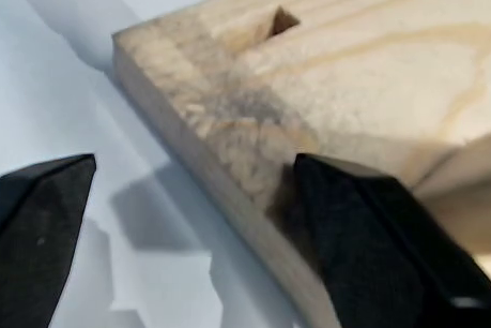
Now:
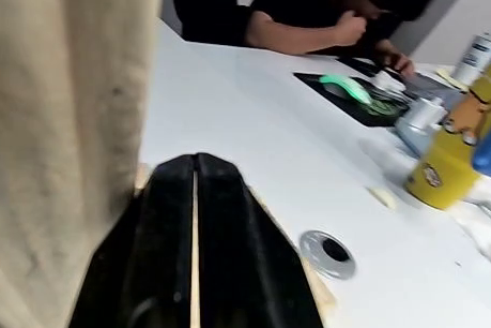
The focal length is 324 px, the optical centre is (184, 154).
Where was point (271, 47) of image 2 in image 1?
out of view
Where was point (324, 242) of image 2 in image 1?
out of view
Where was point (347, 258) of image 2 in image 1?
out of view
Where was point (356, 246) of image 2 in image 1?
out of view
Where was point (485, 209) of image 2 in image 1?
out of view
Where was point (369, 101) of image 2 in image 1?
out of view
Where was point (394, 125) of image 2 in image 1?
out of view
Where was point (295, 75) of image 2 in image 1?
out of view
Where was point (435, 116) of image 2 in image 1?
out of view
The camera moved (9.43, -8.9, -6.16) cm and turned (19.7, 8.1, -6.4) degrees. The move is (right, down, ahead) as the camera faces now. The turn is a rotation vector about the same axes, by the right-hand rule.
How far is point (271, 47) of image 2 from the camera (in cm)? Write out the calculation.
In image 1: out of view, so can't triangulate
Depth: about 91.1 cm
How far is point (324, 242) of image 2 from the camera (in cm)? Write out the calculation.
In image 1: out of view, so can't triangulate
Depth: about 33.5 cm
